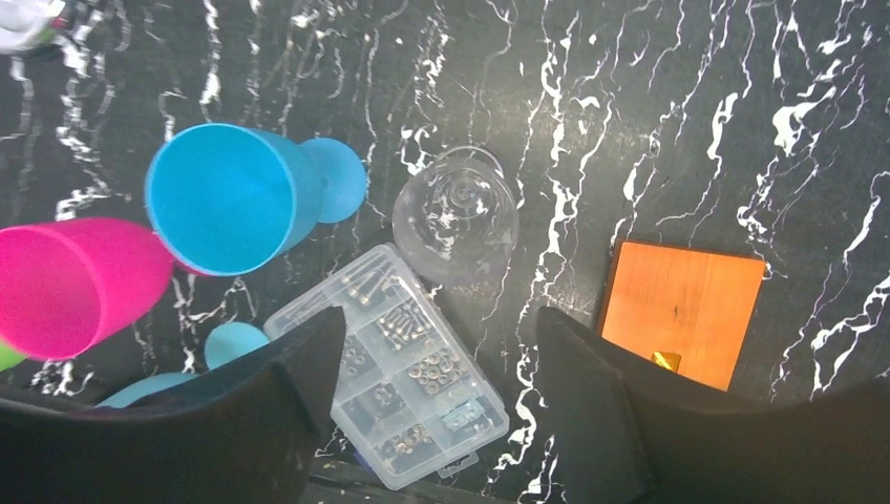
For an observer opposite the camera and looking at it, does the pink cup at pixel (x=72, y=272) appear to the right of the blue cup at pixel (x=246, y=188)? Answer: yes
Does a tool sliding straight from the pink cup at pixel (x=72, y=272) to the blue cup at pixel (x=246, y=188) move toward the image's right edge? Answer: yes
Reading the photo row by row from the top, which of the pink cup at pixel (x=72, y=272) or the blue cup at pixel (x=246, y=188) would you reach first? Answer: the blue cup
